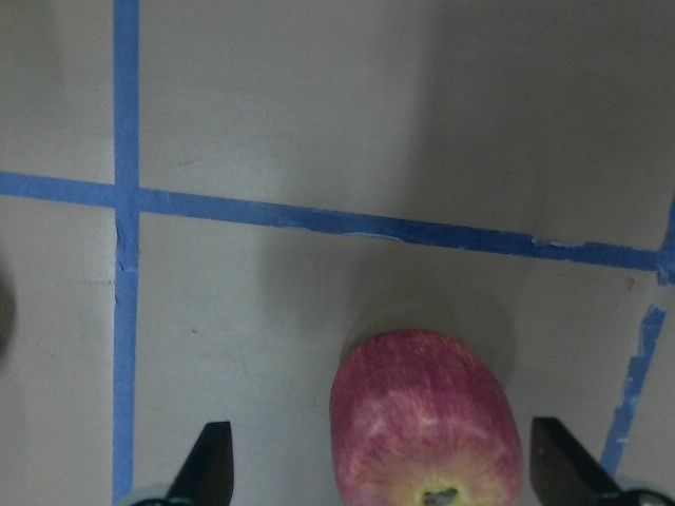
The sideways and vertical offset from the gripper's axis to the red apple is 1.7 cm to the right and 0.5 cm down.
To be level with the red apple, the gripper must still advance 0.7 cm.
